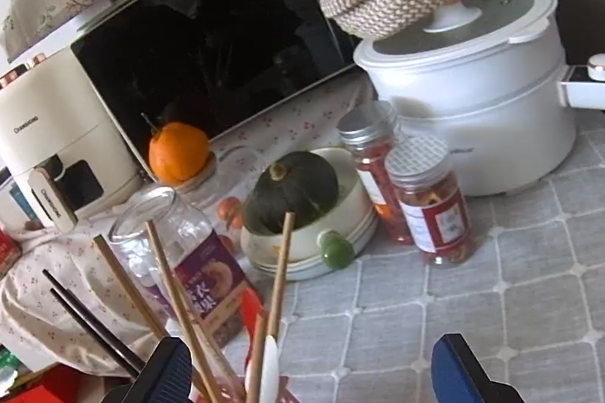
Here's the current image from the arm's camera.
A ruler laid along the green squash would read about 0.118 meters.
Between the white electric pot at 479,76 and the green squash at 299,184, the distance is 0.219 meters.
